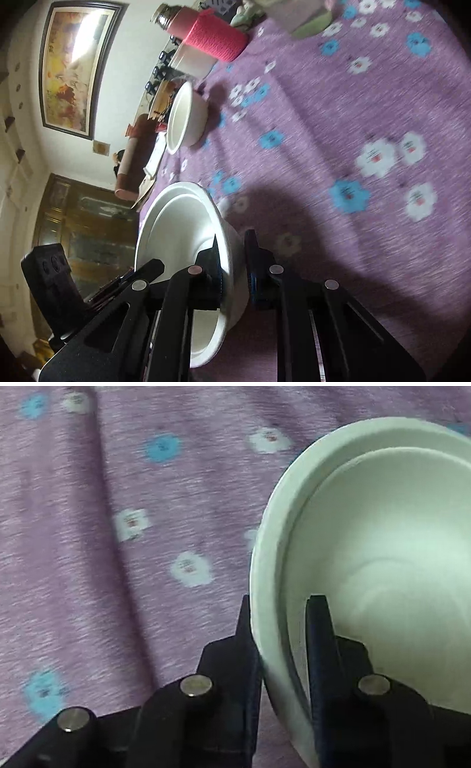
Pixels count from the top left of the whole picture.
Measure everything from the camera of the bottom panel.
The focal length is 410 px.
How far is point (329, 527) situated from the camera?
0.141 metres

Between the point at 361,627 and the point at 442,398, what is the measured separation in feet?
0.547

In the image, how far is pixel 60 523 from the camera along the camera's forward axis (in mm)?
186

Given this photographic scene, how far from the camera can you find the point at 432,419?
209mm

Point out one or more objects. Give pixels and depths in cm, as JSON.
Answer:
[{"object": "nested bowls", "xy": [428, 582], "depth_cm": 15.6}]

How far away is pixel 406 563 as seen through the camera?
15.7cm

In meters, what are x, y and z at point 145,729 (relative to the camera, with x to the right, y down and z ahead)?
(-0.017, 0.029, 0.072)

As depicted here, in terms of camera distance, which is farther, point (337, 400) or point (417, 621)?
point (337, 400)

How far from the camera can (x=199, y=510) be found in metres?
0.190

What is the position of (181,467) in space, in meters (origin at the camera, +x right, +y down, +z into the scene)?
(-0.028, -0.054, 0.198)

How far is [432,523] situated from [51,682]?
0.177 meters

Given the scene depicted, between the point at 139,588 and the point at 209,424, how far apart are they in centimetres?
9.4

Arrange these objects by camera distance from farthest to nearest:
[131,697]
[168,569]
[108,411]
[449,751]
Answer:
1. [108,411]
2. [168,569]
3. [131,697]
4. [449,751]

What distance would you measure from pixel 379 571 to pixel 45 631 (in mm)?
147

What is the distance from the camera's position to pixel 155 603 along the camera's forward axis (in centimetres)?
17.7

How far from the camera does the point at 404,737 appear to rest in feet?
0.211

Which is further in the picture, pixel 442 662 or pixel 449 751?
pixel 442 662

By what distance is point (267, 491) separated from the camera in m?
0.193
